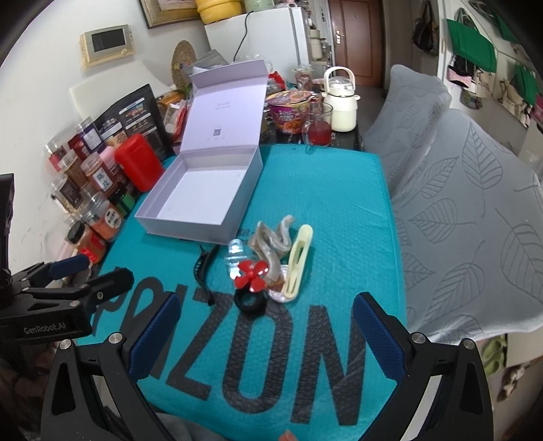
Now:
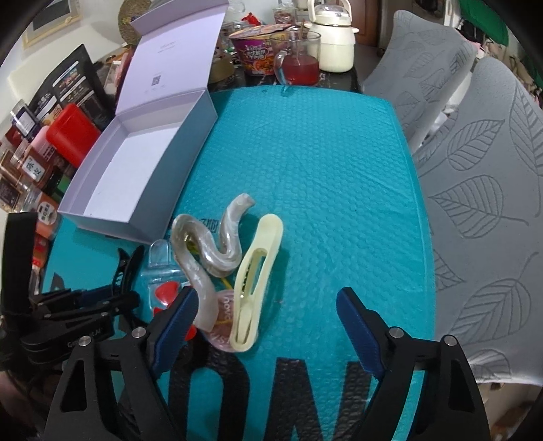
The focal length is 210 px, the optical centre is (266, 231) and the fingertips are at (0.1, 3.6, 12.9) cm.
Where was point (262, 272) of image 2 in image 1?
[302, 254]
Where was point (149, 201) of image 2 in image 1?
[229, 217]
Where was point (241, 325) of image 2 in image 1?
[291, 281]
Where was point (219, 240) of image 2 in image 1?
[278, 237]
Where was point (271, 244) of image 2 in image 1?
[307, 239]
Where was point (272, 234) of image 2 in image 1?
[307, 234]
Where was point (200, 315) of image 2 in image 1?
[271, 272]
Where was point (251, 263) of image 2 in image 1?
[297, 248]
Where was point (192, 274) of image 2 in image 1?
[267, 252]
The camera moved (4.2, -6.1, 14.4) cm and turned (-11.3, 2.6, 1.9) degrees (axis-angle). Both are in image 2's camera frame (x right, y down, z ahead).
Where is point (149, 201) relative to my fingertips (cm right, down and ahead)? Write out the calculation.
Match in image 1: (229, 217)
Lens distortion: too large to triangulate
Depth ≈ 19.0 cm
Right of the camera ≈ -12.0 cm
Down from the camera ≈ -3.1 cm
From the fingertips = (right, down, depth) − fingertips = (-12.0, -3.1, 19.0) − (0.1, 3.6, 12.9) = (-12.1, -6.7, 6.1) cm
Would closing now pinch that exact spot? no
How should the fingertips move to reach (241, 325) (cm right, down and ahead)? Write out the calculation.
Match in image 1: (291, 281)
Lens distortion: small
With the camera's turn undone = (291, 281) rotated by (11.3, -2.6, -1.9) degrees = (282, 238)
Parallax in y = 238 − 325 = -87 px
Pixels from centre = 238 − 231 = 7 px
Depth = (focal length × move down − pixels from centre × move ahead) / parallax = (210 × (-6.1) − 7 × 14.4) / (-87) = (-1281 − 100.8) / (-87) = -1381.8 / (-87) = 15.9 cm
Right of the camera ≈ -2.1 cm
Down from the camera ≈ 7.6 cm
From the fingertips = (right, down, depth) − fingertips = (-2.1, 7.6, 15.9) − (0.1, 3.6, 12.9) = (-2.2, 4.0, 3.0) cm
Would closing now pinch that exact spot? no
